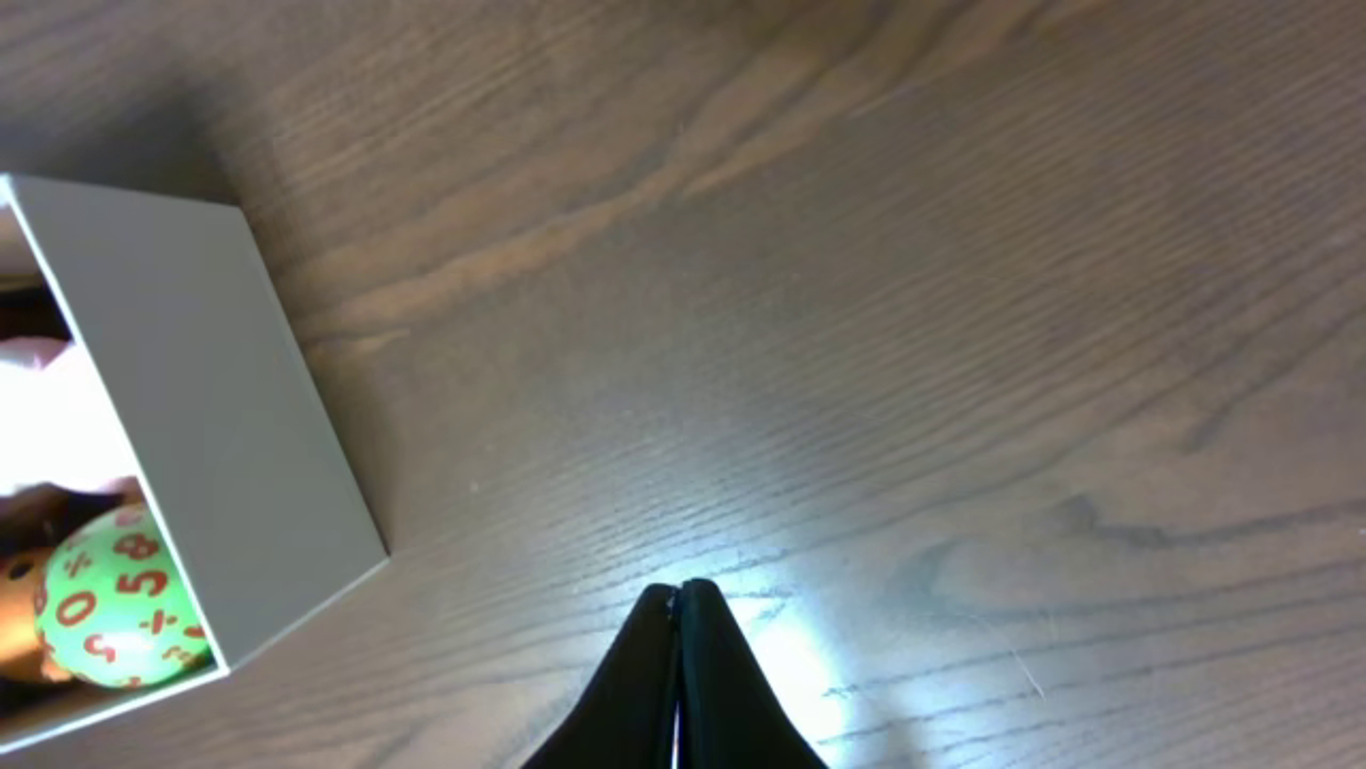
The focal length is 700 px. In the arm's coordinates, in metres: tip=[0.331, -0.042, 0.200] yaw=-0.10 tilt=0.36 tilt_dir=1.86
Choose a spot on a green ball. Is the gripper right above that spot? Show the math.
Green ball: pixel (120, 629)
Where the gripper would land: (747, 415)
Error right in the image: about -0.216 m
Error up in the image: about -0.069 m
Image right, in the arm's axes = (cos(yaw), sin(yaw)) = (cos(-0.10), sin(-0.10)) = (0.995, -0.100)
Image up, in the arm's axes = (-sin(yaw), cos(yaw)) = (0.100, 0.995)
Move = error right * image right + error up * image up = -0.216 * (0.995, -0.100) + (-0.069) * (0.100, 0.995) = (-0.222, -0.047) m
Target = tip + move = (0.331, -0.042) + (-0.222, -0.047) = (0.109, -0.089) m
Length of the move = sqrt((-0.222)^2 + (-0.047)^2) = 0.227 m
Lined up (within 0.02 m)? 0.227 >= 0.02, so no
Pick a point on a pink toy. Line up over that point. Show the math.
Pink toy: pixel (65, 445)
Where the gripper would land: (747, 415)
Error right in the image: about -0.240 m
Error up in the image: about -0.004 m
Image right, in the arm's axes = (cos(yaw), sin(yaw)) = (cos(-0.10), sin(-0.10)) = (0.995, -0.100)
Image up, in the arm's axes = (-sin(yaw), cos(yaw)) = (0.100, 0.995)
Move = error right * image right + error up * image up = -0.240 * (0.995, -0.100) + (-0.004) * (0.100, 0.995) = (-0.239, 0.020) m
Target = tip + move = (0.331, -0.042) + (-0.239, 0.020) = (0.092, -0.022) m
Length of the move = sqrt((-0.239)^2 + 0.020^2) = 0.240 m
Lined up before moving (within 0.02 m)? 0.240 >= 0.02, so no
